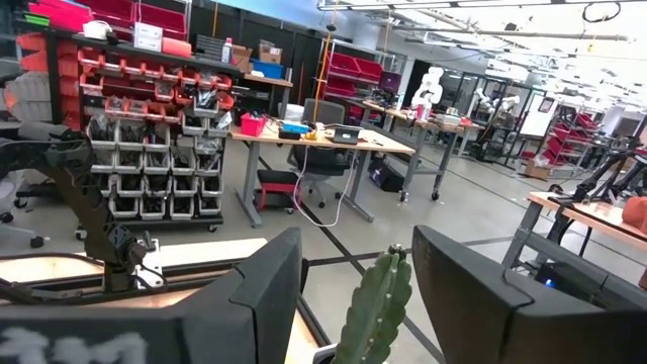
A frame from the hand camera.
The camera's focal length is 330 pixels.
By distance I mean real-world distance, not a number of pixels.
1. need distance the point at 466,80 to the point at 560,58
Reply in plain English.
distance from the point at 466,80 to the point at 560,58 is roughly 1.36 metres
2. Please give distance of the point at 27,149 from the point at 219,146. Reply in plain English.
Going straight from the point at 27,149 to the point at 219,146 covers 1.91 metres.
3. I want to know how far the point at 459,322 is from the point at 413,73. Reply in plain English.
A straight line from the point at 459,322 to the point at 413,73 would be 6.11 metres long.
4. How far does the camera sit from the point at 459,322? Reply in plain English.
From the look of it, the point at 459,322 is 0.08 metres from the camera.
5. How far off is the point at 560,58 from whoever took this picture? Reply in plain English.
In this image, the depth of the point at 560,58 is roughly 4.97 metres.
6. depth from camera for the point at 219,146
Reply in plain English.
The camera's distance to the point at 219,146 comes out to 2.27 metres.
7. Depth estimate for the point at 466,80, please. Reply in plain English.
The camera is separated from the point at 466,80 by 5.70 metres.
8. Please tell me whether the point at 413,73 or the point at 454,347 is farther from the camera. Reply in plain English.
Between the point at 454,347 and the point at 413,73, the one that lies farther from the camera is the point at 413,73.
